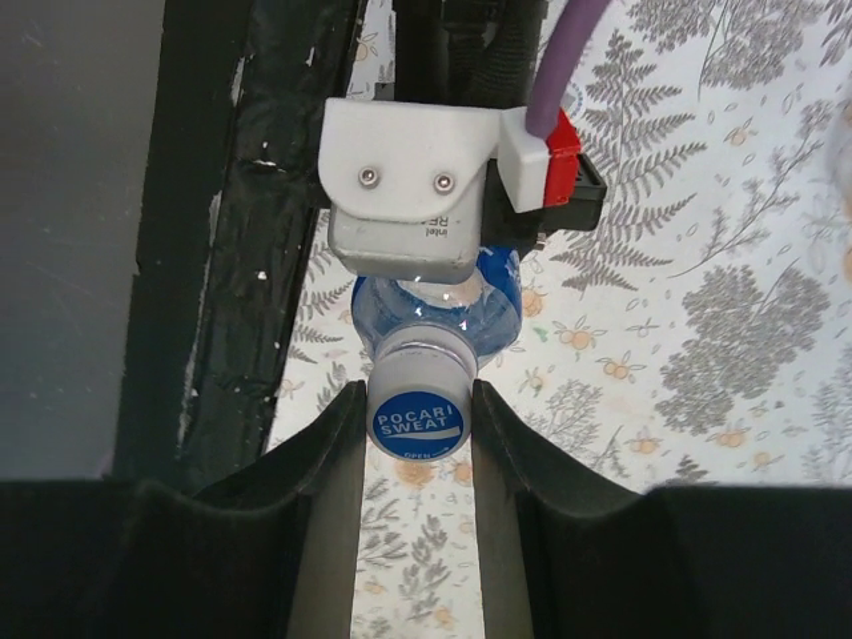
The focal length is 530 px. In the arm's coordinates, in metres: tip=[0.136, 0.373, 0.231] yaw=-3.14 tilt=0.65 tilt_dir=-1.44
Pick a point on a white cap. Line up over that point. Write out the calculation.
White cap: pixel (424, 372)
Going straight down, the gripper lands at: (421, 392)
Error right in the picture ≈ 0.002 m
Error up in the picture ≈ 0.009 m
Picture right, in the arm's axes = (cos(yaw), sin(yaw)) = (cos(-3.14), sin(-3.14)) = (-1.000, -0.002)
Picture up, in the arm's axes = (-sin(yaw), cos(yaw)) = (0.002, -1.000)
Move = error right · picture right + error up · picture up = 0.002 · (-1.000, -0.002) + 0.009 · (0.002, -1.000) = (-0.002, -0.009) m
Goal = tip + move = (0.136, 0.373) + (-0.002, -0.009) = (0.134, 0.364) m
Length of the move = √((-0.002)² + (-0.009)²) = 0.009 m
Lined up before the move (within 0.02 m)? 0.009 < 0.02, so yes
